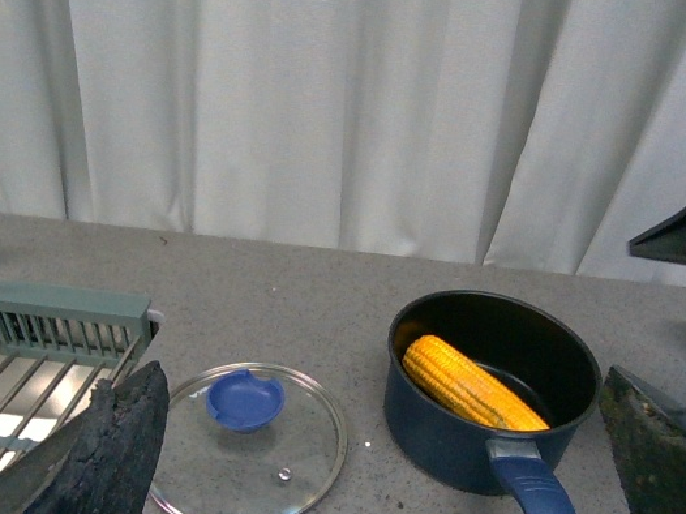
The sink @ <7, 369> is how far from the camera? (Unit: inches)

23.0 in

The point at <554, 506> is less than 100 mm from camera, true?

no

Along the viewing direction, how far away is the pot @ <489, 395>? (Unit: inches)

16.5 in

